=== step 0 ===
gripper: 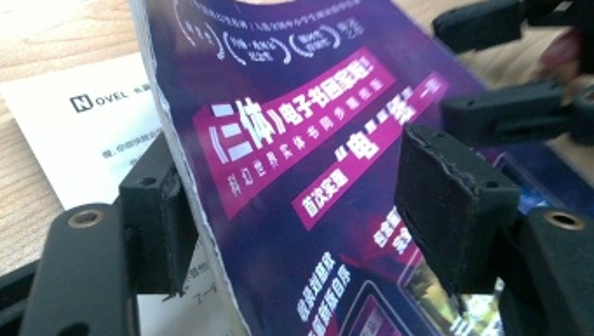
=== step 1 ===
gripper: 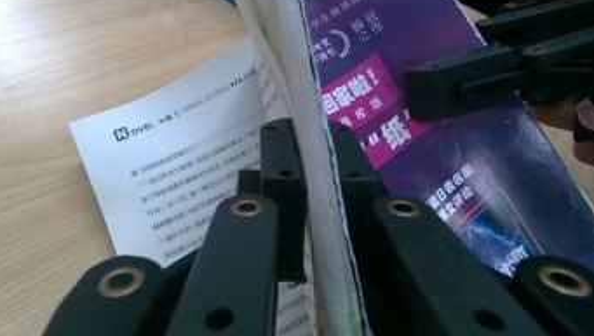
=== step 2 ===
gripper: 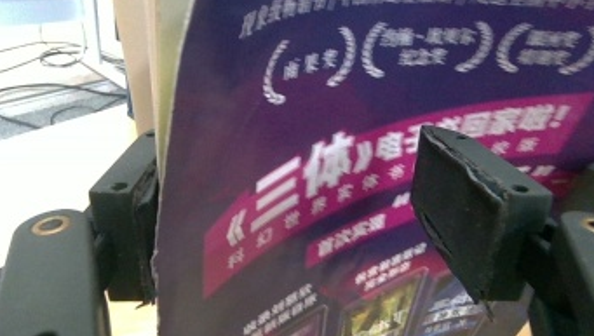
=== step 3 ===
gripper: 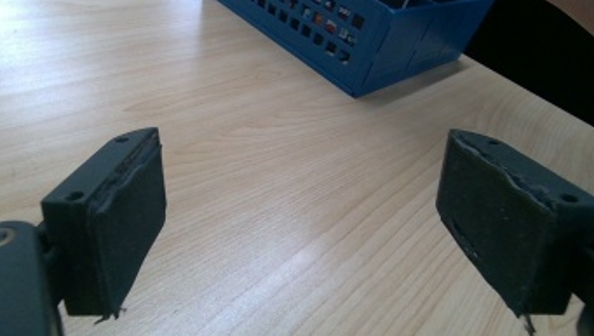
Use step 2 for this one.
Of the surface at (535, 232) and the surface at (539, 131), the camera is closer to the surface at (535, 232).
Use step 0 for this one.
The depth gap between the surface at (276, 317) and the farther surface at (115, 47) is 5cm.
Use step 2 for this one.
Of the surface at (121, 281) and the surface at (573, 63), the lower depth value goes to the surface at (121, 281).
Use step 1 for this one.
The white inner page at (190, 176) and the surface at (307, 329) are 9cm apart.
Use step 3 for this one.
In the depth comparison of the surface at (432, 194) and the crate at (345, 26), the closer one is the surface at (432, 194).
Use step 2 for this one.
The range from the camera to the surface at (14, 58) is 174cm.
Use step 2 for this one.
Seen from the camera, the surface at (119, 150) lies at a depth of 40cm.
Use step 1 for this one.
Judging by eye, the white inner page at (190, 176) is 19cm from the camera.
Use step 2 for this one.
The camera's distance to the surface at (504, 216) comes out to 8cm.
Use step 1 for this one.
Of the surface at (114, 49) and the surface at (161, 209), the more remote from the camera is the surface at (114, 49).
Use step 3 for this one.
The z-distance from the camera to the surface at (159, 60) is 33cm.
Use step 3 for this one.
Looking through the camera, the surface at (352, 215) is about 26cm away.
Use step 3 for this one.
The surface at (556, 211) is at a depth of 7cm.
